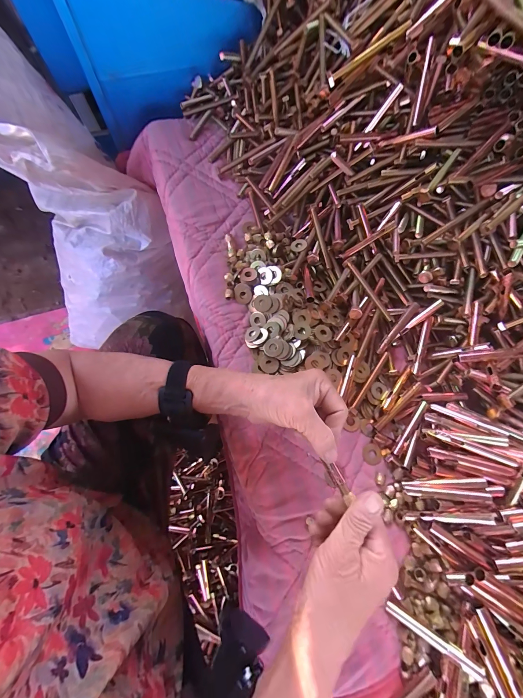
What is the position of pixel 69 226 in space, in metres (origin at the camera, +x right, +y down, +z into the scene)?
(-0.402, -0.256, 0.594)

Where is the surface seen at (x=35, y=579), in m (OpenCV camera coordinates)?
(-0.165, 0.168, 0.207)

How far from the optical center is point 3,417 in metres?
0.22

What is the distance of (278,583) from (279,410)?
0.21m

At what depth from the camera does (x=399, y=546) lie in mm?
326

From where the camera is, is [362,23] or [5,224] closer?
[362,23]

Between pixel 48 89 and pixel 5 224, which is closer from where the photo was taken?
pixel 48 89

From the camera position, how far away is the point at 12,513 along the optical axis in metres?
0.21

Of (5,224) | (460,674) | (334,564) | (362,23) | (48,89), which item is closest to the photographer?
(334,564)

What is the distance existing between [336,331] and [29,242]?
4.002 ft

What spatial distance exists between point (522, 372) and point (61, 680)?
1.714 feet

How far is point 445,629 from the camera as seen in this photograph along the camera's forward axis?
0.29 metres

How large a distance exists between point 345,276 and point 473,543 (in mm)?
341

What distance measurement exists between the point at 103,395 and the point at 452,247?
467 mm

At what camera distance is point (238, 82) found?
19.24 inches

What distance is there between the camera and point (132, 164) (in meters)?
0.55

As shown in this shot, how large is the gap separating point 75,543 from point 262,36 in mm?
698

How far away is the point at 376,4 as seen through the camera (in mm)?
366

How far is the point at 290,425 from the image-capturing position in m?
0.26

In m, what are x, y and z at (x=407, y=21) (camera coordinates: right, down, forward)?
(0.175, -0.394, 0.341)

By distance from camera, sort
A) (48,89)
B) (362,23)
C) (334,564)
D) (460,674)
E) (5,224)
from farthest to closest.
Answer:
(5,224), (48,89), (362,23), (460,674), (334,564)

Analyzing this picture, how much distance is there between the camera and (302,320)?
1.257ft

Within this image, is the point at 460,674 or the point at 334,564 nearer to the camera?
the point at 334,564
